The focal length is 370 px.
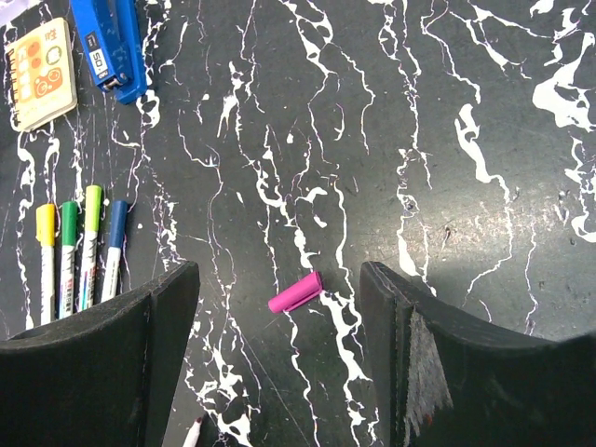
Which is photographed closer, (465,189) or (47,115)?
(465,189)

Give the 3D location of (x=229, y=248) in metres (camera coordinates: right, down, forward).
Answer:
(-0.054, 0.017, 0.286)

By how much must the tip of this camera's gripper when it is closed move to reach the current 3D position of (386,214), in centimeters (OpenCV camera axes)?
(6.7, -2.5, 9.5)

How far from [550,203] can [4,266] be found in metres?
0.494

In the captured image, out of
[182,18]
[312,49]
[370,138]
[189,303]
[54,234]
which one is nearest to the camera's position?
[189,303]

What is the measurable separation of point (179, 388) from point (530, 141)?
0.304 m

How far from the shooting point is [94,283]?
1.097 feet

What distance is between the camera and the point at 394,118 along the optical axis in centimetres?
24.9

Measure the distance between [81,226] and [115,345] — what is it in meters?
0.320

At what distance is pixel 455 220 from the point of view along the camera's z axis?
0.229 meters

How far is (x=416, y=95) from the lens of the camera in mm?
245

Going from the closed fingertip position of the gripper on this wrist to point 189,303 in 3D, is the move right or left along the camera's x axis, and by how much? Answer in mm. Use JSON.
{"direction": "left", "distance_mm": 32}

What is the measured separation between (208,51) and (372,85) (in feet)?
0.493

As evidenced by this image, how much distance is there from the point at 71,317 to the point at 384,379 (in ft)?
0.290

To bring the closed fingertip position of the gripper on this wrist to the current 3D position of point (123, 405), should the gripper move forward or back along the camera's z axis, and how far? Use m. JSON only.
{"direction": "back", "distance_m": 0.068}

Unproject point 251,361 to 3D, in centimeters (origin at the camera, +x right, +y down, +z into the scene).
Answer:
(-3.4, 9.9, 26.9)

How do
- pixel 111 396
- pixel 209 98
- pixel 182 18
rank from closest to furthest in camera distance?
1. pixel 111 396
2. pixel 209 98
3. pixel 182 18

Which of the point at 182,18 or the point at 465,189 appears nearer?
the point at 465,189

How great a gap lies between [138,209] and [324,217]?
0.173m

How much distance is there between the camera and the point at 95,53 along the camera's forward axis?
12.16 inches

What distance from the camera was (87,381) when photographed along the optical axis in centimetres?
6.7

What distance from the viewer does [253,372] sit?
0.879 feet

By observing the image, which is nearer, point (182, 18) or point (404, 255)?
point (404, 255)

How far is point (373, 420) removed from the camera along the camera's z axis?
23.4 cm

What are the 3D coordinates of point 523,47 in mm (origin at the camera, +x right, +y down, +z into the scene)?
(139, -111, 224)

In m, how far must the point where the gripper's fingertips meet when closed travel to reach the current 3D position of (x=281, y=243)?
0.121

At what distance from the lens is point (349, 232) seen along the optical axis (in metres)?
0.253
